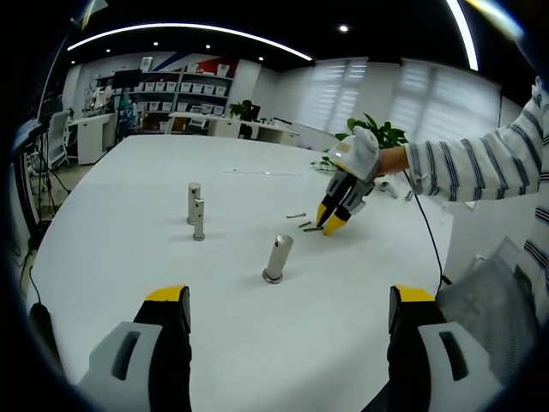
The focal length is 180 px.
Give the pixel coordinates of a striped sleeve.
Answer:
[480,168]

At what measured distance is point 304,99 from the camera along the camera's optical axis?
3.695m

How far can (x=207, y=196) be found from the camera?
1.151 ft

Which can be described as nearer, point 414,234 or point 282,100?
point 414,234

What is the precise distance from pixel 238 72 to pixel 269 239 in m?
5.391

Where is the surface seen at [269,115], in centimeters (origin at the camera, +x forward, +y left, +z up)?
(494.7, 51.8, 284.7)

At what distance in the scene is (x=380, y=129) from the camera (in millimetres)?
785

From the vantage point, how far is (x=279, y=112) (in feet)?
14.874

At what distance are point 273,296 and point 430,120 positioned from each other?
276.7cm

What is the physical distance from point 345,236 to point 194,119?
4.566 meters

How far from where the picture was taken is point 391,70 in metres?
1.937

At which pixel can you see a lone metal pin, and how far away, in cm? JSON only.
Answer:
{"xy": [278, 257], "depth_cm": 20.1}

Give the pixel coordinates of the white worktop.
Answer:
[128, 274]

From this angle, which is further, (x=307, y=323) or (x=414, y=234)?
(x=414, y=234)

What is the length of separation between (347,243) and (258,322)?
0.242 m

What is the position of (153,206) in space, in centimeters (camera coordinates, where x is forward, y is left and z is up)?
(26.8, 24.3, 0.6)

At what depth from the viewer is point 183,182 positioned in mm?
375

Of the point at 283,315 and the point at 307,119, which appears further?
the point at 307,119

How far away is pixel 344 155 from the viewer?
0.842 ft

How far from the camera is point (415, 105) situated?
178.4 centimetres
